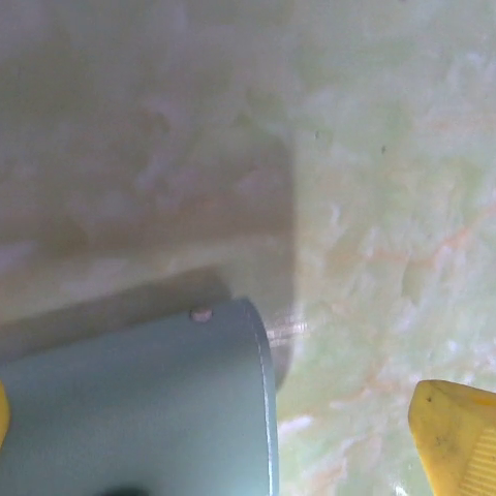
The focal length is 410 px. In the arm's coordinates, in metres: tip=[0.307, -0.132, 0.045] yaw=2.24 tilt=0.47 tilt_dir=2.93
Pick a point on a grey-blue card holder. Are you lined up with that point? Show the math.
Grey-blue card holder: pixel (141, 412)
Where the gripper would land: (183, 343)
Offset right in the picture ≈ -0.014 m
Offset up in the picture ≈ -0.014 m
Picture right, in the arm's axes = (cos(yaw), sin(yaw)) = (cos(2.24), sin(2.24)) = (-0.620, 0.784)
Picture up, in the arm's axes = (-sin(yaw), cos(yaw)) = (-0.784, -0.620)
Move = offset right × picture right + offset up × picture up = -0.014 × (-0.620, 0.784) + (-0.014) × (-0.784, -0.620) = (0.020, -0.002) m
Target = tip + move = (0.307, -0.132) + (0.020, -0.002) = (0.327, -0.134) m
Distance to move = √(0.020² + (-0.002)²) = 0.02010 m
Lined up (within 0.02 m)? 0.02010 ≥ 0.02, so no
